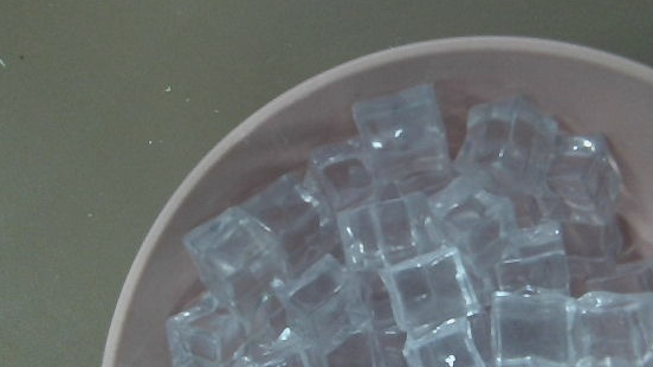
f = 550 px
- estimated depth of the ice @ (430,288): 17 centimetres
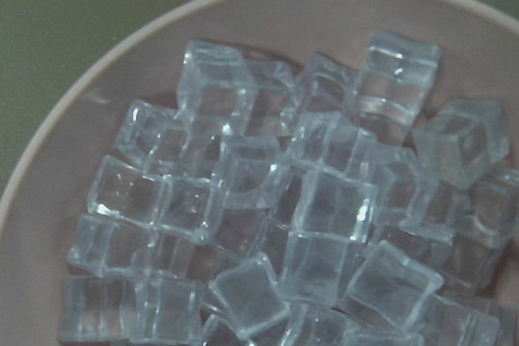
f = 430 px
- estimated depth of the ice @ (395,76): 15 centimetres
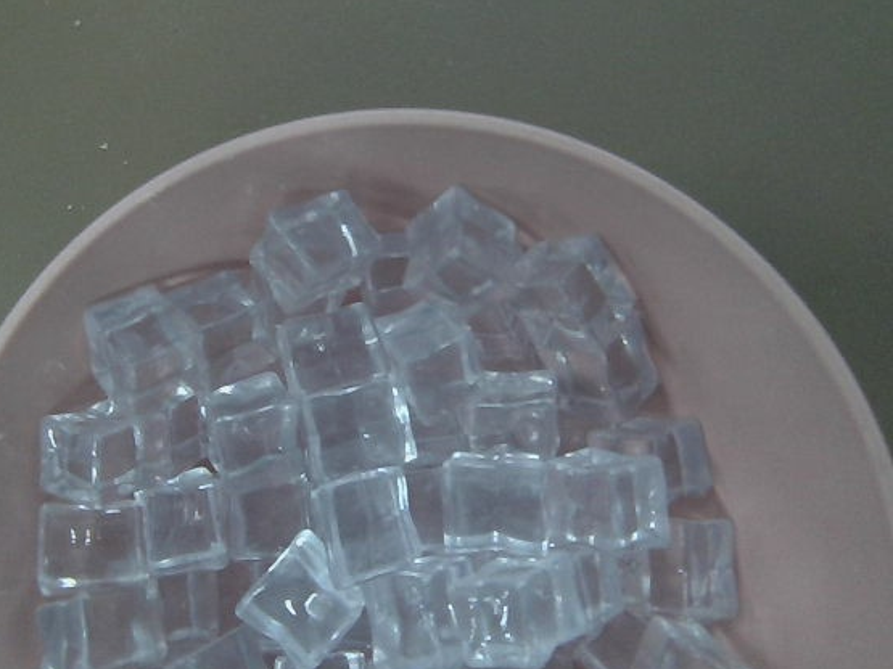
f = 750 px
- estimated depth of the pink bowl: 17 centimetres
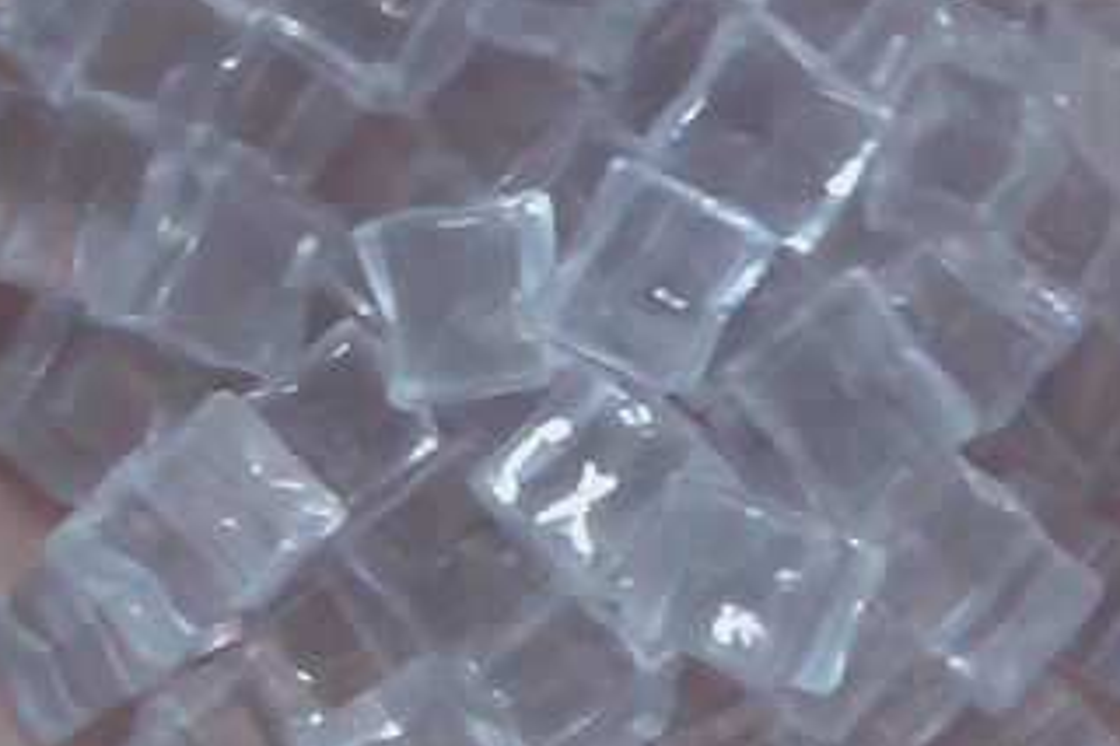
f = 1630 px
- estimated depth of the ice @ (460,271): 20 centimetres
